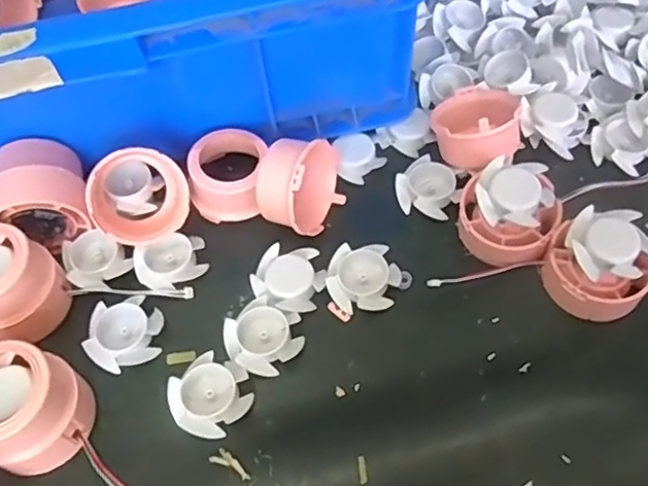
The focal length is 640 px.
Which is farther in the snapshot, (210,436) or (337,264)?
(337,264)

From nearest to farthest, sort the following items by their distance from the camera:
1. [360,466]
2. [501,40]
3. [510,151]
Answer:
[360,466] → [510,151] → [501,40]

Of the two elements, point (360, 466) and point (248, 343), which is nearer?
point (360, 466)

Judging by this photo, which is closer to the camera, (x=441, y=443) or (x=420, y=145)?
(x=441, y=443)

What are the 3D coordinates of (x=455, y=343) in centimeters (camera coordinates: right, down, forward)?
(7.0, 5.3, 33.7)

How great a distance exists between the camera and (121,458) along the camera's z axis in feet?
1.032

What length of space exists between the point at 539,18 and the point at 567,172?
0.346 ft

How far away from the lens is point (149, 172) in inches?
15.12

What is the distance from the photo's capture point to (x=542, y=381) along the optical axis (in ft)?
1.058

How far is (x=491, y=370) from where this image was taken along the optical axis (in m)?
0.327

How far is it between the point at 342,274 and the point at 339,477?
108 mm

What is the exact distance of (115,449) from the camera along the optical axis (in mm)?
318

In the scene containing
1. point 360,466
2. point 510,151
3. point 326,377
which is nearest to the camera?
point 360,466

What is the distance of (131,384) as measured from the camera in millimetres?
340

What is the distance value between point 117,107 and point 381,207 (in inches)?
6.79

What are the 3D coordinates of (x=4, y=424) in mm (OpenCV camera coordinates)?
(-141, 80, 286)

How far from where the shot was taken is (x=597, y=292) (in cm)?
33.2

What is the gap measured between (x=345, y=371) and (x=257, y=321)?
54 millimetres

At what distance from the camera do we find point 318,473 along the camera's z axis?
0.305 meters

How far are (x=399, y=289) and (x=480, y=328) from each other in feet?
0.159

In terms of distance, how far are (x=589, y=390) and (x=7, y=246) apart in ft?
1.009

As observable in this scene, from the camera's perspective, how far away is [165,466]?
310 millimetres

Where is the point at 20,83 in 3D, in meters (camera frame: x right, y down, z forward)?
(-0.143, -0.075, 0.307)
